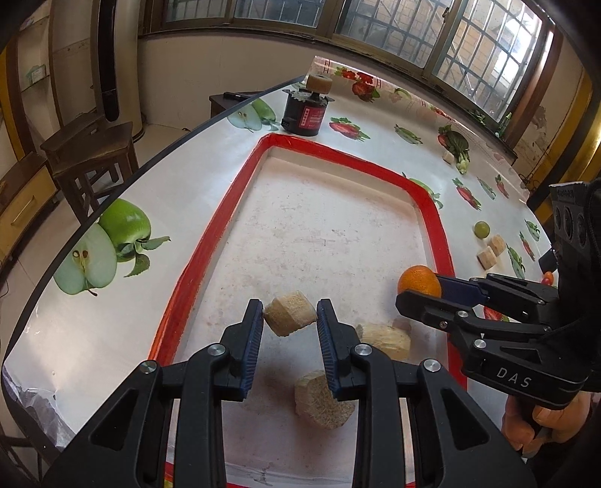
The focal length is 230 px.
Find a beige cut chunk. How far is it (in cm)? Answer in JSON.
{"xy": [290, 317], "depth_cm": 11.2}
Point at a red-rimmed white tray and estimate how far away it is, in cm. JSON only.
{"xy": [210, 240], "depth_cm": 14.7}
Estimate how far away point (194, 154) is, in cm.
20.6
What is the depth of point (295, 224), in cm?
19.8
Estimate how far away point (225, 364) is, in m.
0.073
